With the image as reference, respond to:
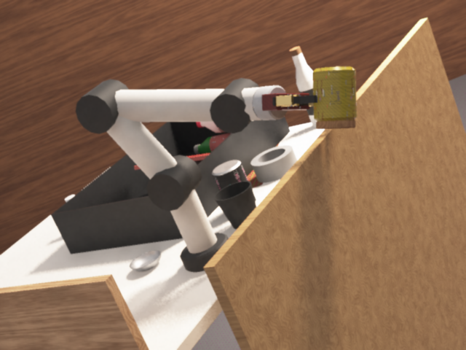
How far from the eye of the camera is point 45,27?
14.878 ft

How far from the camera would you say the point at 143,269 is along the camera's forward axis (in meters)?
1.897

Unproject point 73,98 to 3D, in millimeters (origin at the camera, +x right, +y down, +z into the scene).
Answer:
(-876, -419, 4661)

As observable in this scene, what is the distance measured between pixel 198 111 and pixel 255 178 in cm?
52.6

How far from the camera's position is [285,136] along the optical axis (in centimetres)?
243.4

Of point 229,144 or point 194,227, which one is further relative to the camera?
point 229,144

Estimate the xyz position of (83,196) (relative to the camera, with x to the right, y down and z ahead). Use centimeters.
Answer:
(-40.5, 5.8, 229.0)

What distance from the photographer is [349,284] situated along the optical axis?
1.600m

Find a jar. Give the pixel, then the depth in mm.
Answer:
(335, 98), 1525 mm

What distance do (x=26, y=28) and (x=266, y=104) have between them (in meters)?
3.211

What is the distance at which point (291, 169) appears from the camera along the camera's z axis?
1520mm

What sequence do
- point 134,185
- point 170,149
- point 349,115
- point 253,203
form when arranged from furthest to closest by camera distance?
point 170,149 → point 134,185 → point 253,203 → point 349,115

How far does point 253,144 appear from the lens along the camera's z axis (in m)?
2.293

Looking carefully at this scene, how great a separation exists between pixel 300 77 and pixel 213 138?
325 millimetres

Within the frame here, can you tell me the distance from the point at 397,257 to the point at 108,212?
72.4 cm

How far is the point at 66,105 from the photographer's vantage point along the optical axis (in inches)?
183.88

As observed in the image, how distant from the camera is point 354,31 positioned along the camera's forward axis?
15.120 feet

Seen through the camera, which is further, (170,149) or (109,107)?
(170,149)
